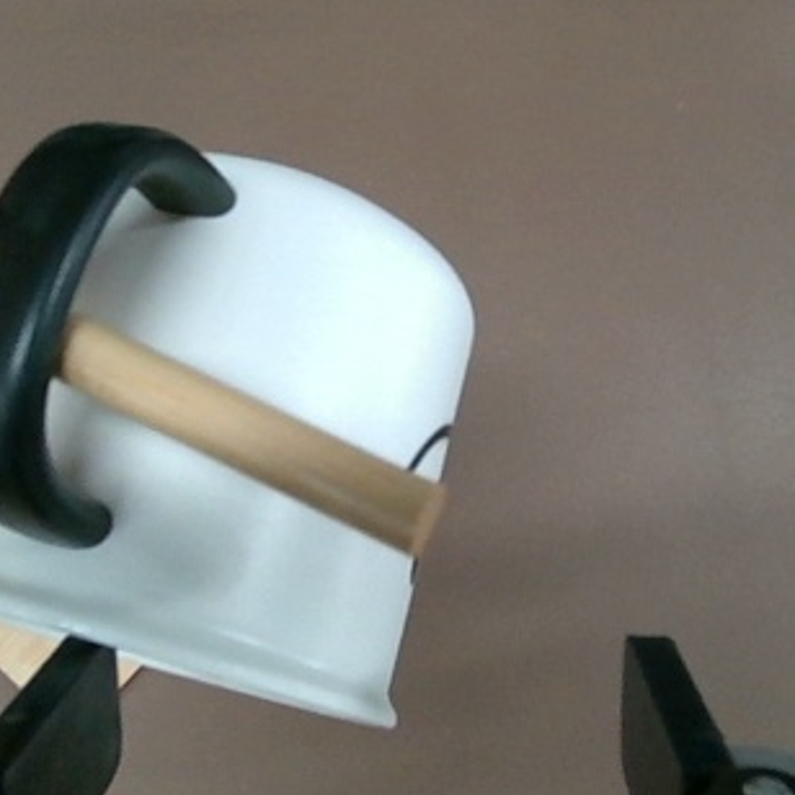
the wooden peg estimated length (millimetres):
54
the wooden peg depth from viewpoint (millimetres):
129
